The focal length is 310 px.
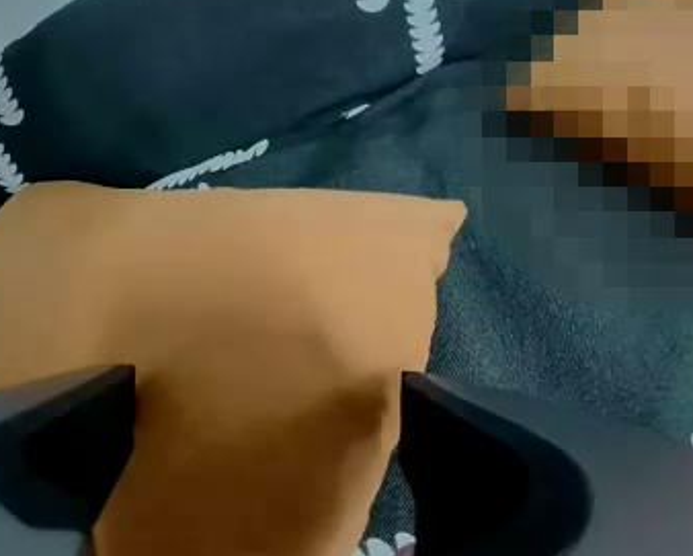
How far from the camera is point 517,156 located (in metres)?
0.291

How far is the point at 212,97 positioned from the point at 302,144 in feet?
0.442

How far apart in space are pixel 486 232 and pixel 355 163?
0.145 m

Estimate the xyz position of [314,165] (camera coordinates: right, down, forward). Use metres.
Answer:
(-0.033, -0.128, 0.337)

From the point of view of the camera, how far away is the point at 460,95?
35.0 centimetres

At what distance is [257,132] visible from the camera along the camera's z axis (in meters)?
0.377

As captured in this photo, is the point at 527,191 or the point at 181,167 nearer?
the point at 527,191

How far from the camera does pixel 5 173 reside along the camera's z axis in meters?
0.260

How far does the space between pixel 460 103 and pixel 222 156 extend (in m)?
0.320

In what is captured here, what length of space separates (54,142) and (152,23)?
0.217 meters

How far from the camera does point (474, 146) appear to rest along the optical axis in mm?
303

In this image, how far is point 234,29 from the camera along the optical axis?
0.280 m

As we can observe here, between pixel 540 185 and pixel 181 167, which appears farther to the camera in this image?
pixel 181 167

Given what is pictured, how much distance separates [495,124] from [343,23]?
222mm

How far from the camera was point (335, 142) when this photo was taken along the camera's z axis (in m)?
0.355

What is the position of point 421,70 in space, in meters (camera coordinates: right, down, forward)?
(0.120, -0.287, 0.387)

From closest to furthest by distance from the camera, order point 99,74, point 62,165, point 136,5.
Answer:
point 136,5 < point 99,74 < point 62,165

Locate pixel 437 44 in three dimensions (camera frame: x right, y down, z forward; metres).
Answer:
(0.146, -0.317, 0.366)

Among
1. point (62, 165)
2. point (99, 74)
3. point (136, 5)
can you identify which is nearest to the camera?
point (136, 5)

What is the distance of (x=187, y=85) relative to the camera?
0.991ft

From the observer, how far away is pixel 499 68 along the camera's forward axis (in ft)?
1.260

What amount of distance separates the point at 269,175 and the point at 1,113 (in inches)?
15.86

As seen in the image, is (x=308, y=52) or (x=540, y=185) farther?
(x=308, y=52)
